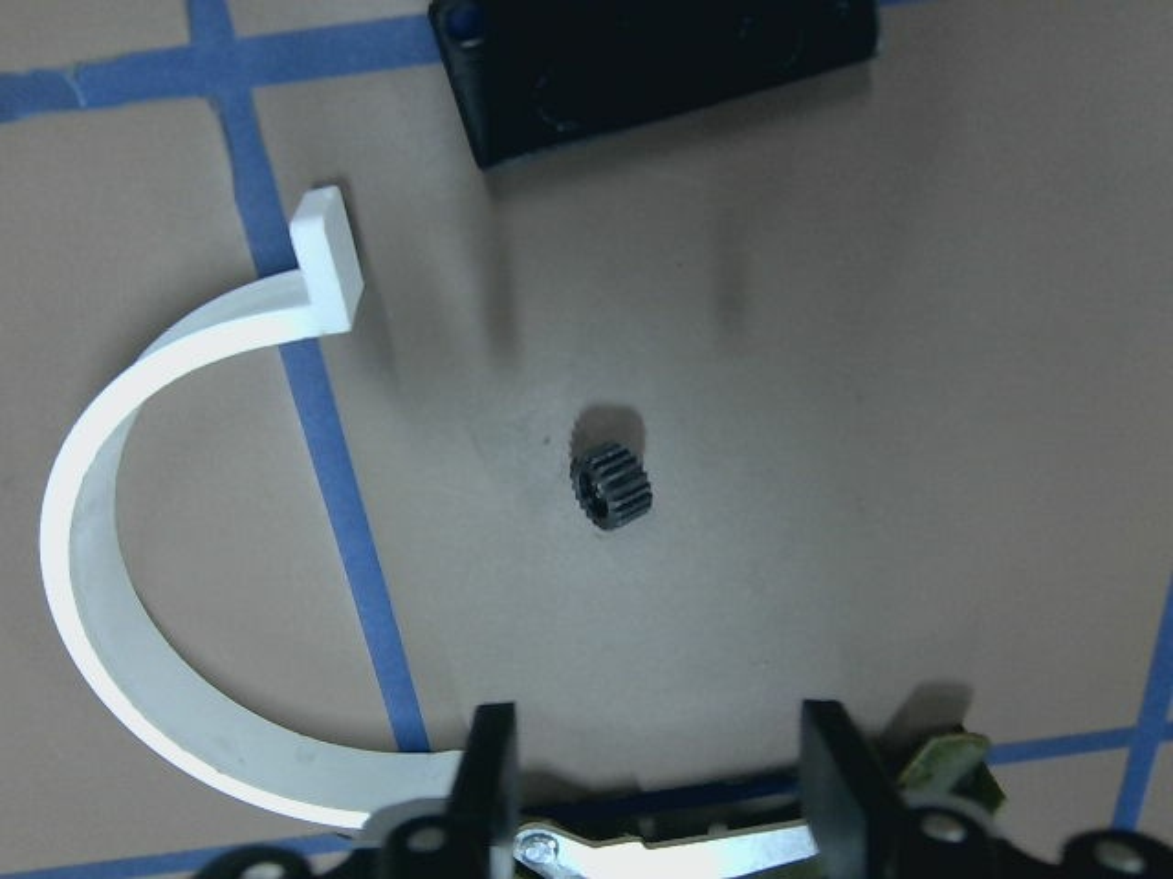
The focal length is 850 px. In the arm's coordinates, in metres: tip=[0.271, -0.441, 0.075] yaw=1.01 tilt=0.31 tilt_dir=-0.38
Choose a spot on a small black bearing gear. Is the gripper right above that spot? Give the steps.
Small black bearing gear: at (613, 489)
Going straight down, the gripper lands at: (619, 524)
Error right in the picture ≈ -0.003 m
Error up in the picture ≈ 0.018 m
Picture right, in the arm's axes = (cos(yaw), sin(yaw)) = (cos(1.01), sin(1.01)) = (0.532, 0.847)
Picture up, in the arm's axes = (-sin(yaw), cos(yaw)) = (-0.847, 0.532)
Move = error right · picture right + error up · picture up = -0.003 · (0.532, 0.847) + 0.018 · (-0.847, 0.532) = (-0.017, 0.007) m
Goal = tip + move = (0.271, -0.441) + (-0.017, 0.007) = (0.254, -0.434) m
Distance to move = √((-0.017)² + 0.007²) = 0.018 m
Lined up (within 0.02 m)? 0.018 < 0.02, so yes
